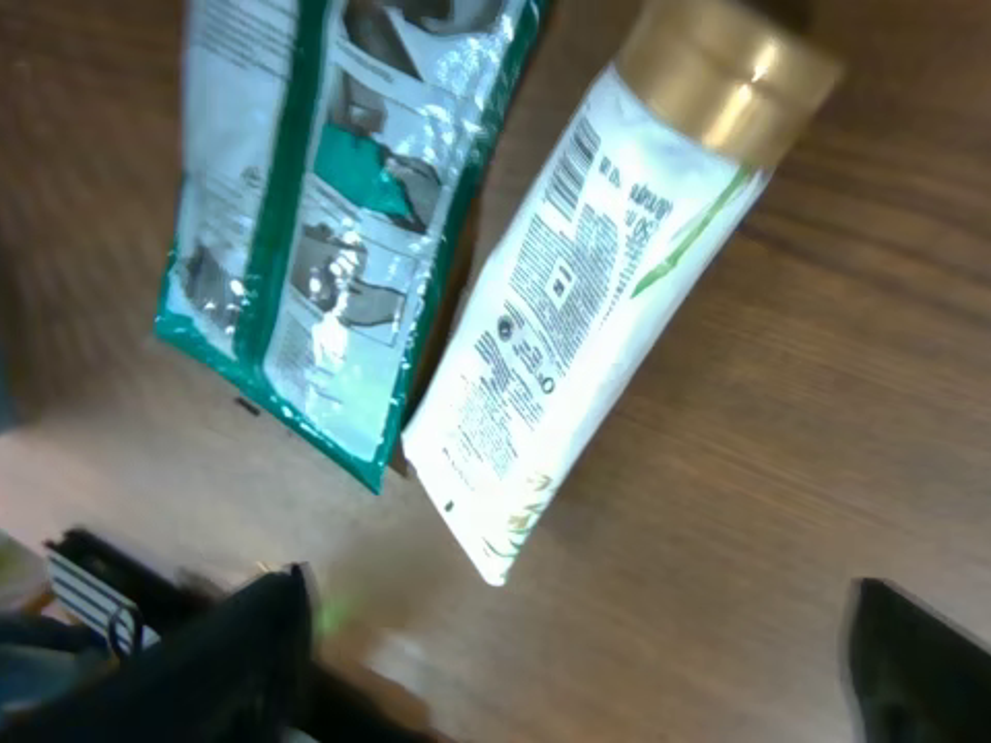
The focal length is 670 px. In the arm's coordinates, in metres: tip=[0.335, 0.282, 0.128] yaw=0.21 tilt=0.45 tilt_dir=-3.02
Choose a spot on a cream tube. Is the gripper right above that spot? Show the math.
Cream tube: pixel (700, 104)
Going straight down, the gripper lands at: (753, 335)
Error right in the picture ≈ -0.009 m
Error up in the picture ≈ 0.066 m
Picture right, in the arm's axes = (cos(yaw), sin(yaw)) = (cos(0.21), sin(0.21)) = (0.978, 0.208)
Picture up, in the arm's axes = (-sin(yaw), cos(yaw)) = (-0.208, 0.978)
Move = error right · picture right + error up · picture up = -0.009 · (0.978, 0.208) + 0.066 · (-0.208, 0.978) = (-0.023, 0.063) m
Goal = tip + move = (0.335, 0.282) + (-0.023, 0.063) = (0.312, 0.345) m
Length of the move = √((-0.023)² + 0.063²) = 0.067 m
Lined up (within 0.02 m)? 0.067 ≥ 0.02, so no
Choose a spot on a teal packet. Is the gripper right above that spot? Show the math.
Teal packet: pixel (347, 91)
Going straight down, the gripper lands at: (753, 335)
Error right in the picture ≈ -0.132 m
Error up in the picture ≈ 0.069 m
Picture right, in the arm's axes = (cos(yaw), sin(yaw)) = (cos(0.21), sin(0.21)) = (0.978, 0.208)
Picture up, in the arm's axes = (-sin(yaw), cos(yaw)) = (-0.208, 0.978)
Move = error right · picture right + error up · picture up = -0.132 · (0.978, 0.208) + 0.069 · (-0.208, 0.978) = (-0.143, 0.040) m
Goal = tip + move = (0.335, 0.282) + (-0.143, 0.040) = (0.192, 0.322) m
Length of the move = √((-0.143)² + 0.040²) = 0.148 m
Lined up (within 0.02 m)? 0.148 ≥ 0.02, so no
